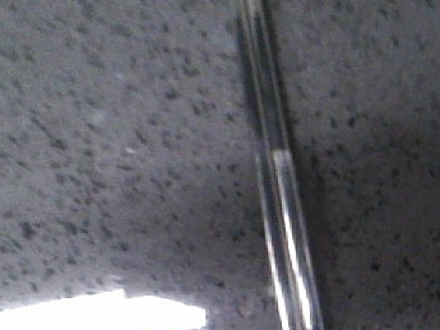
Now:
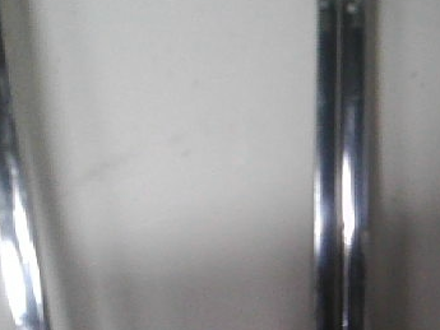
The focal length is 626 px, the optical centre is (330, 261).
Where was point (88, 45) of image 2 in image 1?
out of view
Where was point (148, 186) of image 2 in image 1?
out of view
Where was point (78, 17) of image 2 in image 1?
out of view
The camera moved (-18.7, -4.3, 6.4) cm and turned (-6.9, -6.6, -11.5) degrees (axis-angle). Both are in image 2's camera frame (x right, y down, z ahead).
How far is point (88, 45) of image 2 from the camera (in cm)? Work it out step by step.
Match in image 1: out of view, so can't triangulate
Depth by eye ~ 10.8 cm
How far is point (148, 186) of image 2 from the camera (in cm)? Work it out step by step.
Match in image 1: out of view, so can't triangulate
Depth by eye ~ 11.5 cm
